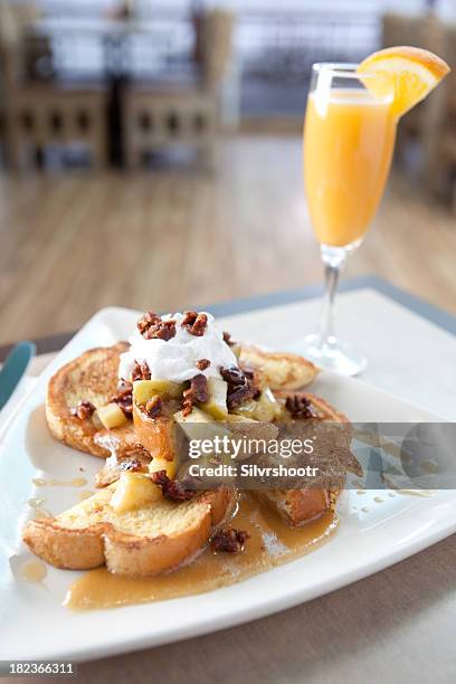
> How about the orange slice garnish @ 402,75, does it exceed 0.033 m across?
Yes
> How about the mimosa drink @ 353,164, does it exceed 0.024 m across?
Yes
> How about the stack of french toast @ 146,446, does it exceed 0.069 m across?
Yes
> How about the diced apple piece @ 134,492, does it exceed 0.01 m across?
Yes
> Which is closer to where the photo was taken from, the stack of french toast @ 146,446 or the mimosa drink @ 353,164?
The stack of french toast
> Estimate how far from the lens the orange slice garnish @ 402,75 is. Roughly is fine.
28 in
